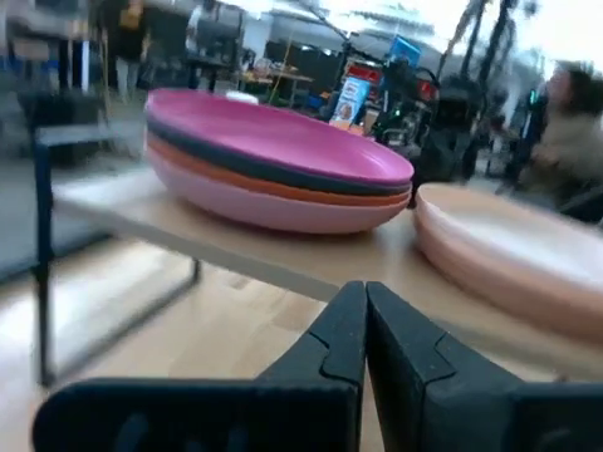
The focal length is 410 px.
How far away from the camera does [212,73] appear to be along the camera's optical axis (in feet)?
17.769

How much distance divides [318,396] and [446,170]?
54.5cm

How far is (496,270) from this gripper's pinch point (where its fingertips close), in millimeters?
141

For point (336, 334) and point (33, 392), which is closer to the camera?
point (336, 334)

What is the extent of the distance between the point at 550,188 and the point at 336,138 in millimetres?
2030

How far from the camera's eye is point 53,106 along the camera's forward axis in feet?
11.350

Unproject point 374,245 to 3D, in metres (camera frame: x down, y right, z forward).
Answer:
(0.014, 0.052, 0.285)

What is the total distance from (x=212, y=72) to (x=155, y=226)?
5.645m

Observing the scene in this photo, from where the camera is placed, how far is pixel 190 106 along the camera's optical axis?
32.1 cm

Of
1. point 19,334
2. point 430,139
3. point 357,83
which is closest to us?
point 19,334

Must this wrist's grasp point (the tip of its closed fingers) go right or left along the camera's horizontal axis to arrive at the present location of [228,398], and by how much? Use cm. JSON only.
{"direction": "left", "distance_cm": 2.4}

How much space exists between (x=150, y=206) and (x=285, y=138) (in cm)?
13.9

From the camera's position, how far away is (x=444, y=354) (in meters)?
0.064

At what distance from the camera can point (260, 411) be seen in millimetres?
34

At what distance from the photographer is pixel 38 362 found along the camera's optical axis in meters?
0.320

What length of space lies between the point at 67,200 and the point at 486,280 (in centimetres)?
25.4

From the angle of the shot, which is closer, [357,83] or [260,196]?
[260,196]

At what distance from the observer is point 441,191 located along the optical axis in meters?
0.348

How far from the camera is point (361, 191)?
0.243 m

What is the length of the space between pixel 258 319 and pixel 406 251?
215mm

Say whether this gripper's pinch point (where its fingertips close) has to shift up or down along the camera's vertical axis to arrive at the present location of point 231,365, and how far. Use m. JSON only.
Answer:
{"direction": "down", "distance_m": 0.105}

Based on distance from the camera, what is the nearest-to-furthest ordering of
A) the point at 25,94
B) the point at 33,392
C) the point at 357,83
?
1. the point at 33,392
2. the point at 357,83
3. the point at 25,94

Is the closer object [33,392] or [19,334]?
[33,392]

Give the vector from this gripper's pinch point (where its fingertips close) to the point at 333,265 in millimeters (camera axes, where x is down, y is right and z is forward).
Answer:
(4, 1, 133)

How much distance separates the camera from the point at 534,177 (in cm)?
195.9

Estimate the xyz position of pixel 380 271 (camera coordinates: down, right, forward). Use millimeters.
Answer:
(28, 48, 246)

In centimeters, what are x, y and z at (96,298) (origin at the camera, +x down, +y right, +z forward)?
(7.3, -20.5, 42.2)
